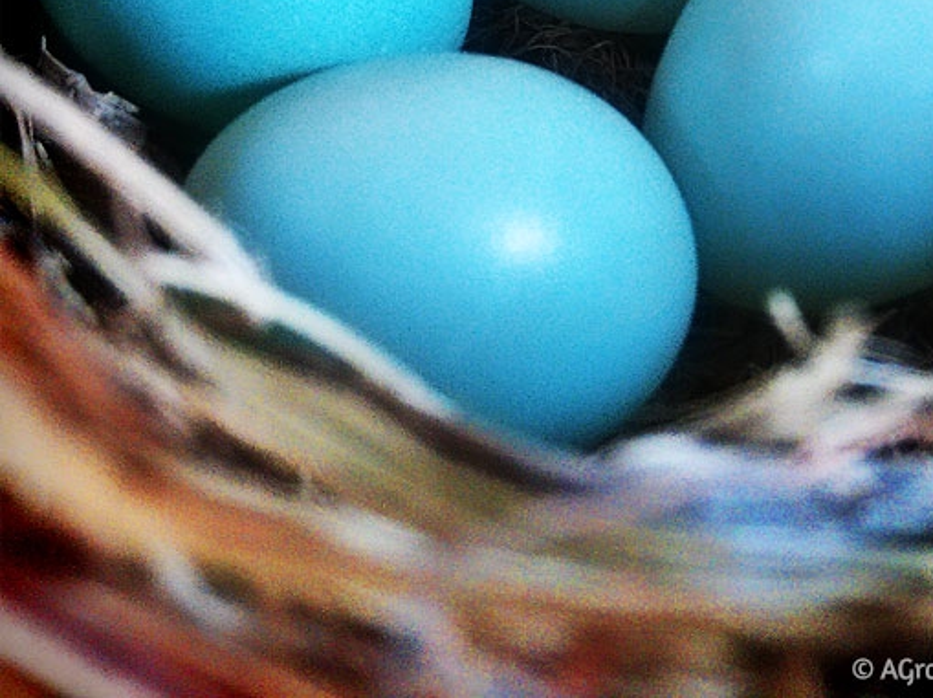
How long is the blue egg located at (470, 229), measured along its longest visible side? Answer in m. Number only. 0.020
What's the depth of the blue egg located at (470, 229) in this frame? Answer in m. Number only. 0.083
